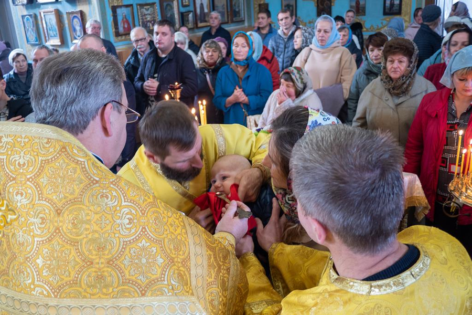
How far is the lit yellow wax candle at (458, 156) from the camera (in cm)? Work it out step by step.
Edges: (460, 129), (456, 177)
True size ≈ 25.3 cm
Size in the image = √((460 − 456)² + (177 − 129)²) = 48 px
Focal length ≈ 410 px
Depth = focal length × true size / size in the image = 410 × 25.3 / 48 = 216.1 cm
